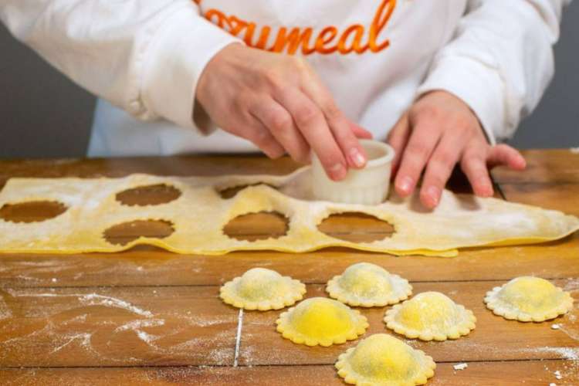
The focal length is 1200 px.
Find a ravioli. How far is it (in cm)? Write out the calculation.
Location: (321, 323)
Endpoints: (276, 323), (367, 323)
Size in pixels = 367 − 276 = 91 px
Physical size ≈ 6.3 cm
Depth = focal length × physical size / size in pixels = 1200 × 6.3 / 91 = 83.1 cm
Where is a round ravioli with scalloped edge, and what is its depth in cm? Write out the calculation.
Location: (529, 299)
Endpoints: (485, 299), (572, 301)
Size in pixels = √((572 − 485)² + (301 − 299)²) = 87 px
Physical size ≈ 6.2 cm
Depth = focal length × physical size / size in pixels = 1200 × 6.2 / 87 = 85.5 cm
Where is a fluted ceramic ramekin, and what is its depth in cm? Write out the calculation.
Location: (357, 178)
Endpoints: (313, 194), (391, 165)
Size in pixels = √((391 − 313)² + (194 − 165)²) = 83 px
Physical size ≈ 7.2 cm
Depth = focal length × physical size / size in pixels = 1200 × 7.2 / 83 = 104.1 cm
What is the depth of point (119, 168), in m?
1.17
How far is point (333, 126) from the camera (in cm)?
100.8
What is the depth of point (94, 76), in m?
1.16
